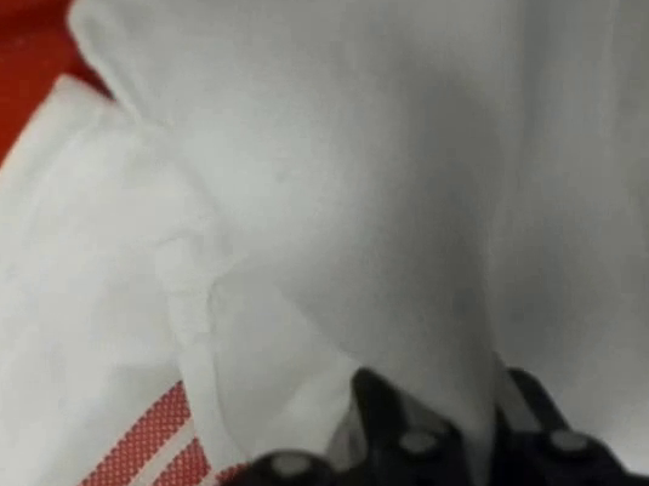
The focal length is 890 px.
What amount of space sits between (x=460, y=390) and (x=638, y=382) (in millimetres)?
51

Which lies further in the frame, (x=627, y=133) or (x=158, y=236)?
(x=158, y=236)

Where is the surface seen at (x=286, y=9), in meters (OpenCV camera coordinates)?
(-0.007, -0.041, 0.158)

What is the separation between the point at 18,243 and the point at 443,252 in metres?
0.108

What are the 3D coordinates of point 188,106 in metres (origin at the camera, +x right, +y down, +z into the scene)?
(-0.024, -0.024, 0.158)

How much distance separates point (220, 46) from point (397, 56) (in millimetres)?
31

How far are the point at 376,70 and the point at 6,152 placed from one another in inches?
3.93

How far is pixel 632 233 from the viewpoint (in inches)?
7.09

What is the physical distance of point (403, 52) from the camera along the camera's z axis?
16.0cm

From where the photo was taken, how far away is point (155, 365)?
0.202 m

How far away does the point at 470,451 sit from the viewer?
0.476 ft

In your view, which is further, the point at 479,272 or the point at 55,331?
the point at 55,331

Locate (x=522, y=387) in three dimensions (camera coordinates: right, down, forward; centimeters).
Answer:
(3.4, 2.5, 15.3)

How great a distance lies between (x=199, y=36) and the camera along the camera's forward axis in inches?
6.21

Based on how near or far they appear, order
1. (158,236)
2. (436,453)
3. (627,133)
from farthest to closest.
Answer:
1. (158,236)
2. (627,133)
3. (436,453)

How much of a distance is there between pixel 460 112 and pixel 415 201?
0.019m

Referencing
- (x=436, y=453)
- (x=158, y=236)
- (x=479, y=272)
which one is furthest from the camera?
(x=158, y=236)

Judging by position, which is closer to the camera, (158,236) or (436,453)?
(436,453)

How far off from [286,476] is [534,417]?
0.046 metres

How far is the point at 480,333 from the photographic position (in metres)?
0.155

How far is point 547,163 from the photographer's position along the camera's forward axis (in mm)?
173

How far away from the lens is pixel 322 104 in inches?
6.14

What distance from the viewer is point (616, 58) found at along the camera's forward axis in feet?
0.586
